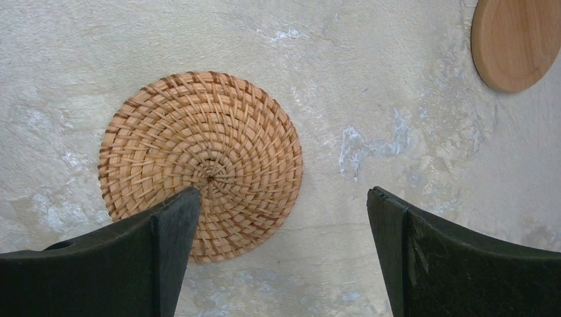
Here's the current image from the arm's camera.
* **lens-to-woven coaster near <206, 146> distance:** 6.0 in
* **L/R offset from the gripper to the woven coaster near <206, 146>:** left by 1.6 in
